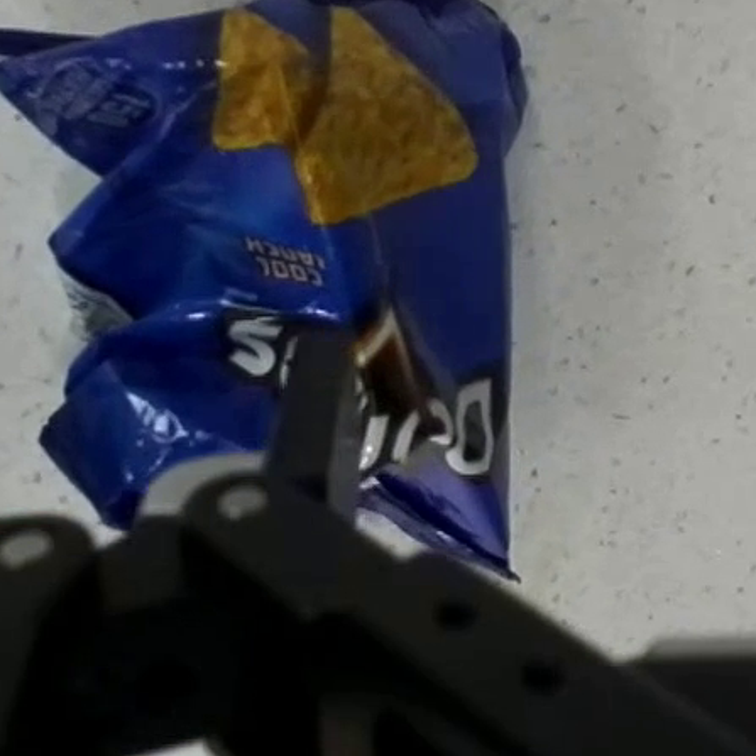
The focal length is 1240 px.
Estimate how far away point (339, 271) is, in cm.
21.5
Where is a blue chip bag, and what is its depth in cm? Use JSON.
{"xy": [291, 122], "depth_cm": 20.7}
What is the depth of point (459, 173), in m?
0.23
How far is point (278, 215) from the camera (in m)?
0.21
